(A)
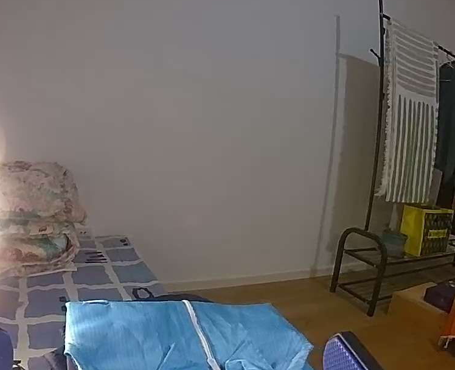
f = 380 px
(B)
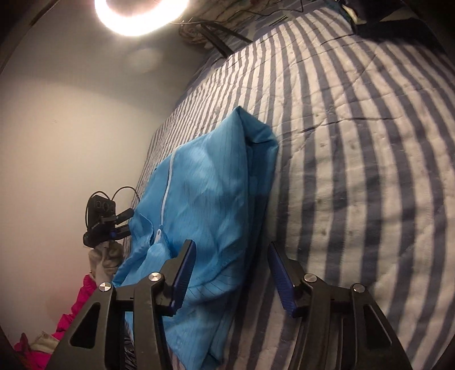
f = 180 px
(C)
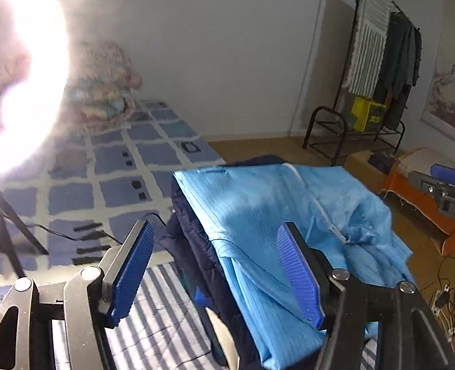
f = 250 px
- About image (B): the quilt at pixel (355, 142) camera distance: 0.1 meters.
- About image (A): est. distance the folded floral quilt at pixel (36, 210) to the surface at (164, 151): 0.8 meters.
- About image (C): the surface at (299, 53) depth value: 1.7 meters.
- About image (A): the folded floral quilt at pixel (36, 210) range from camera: 1.0 meters.
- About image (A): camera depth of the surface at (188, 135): 1.8 meters.
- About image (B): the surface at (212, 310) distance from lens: 0.1 meters.
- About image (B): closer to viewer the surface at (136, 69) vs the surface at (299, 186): The surface at (299, 186).
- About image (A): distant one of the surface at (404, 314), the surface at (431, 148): The surface at (431, 148).
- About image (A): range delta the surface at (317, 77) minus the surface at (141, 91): 0.4 meters.
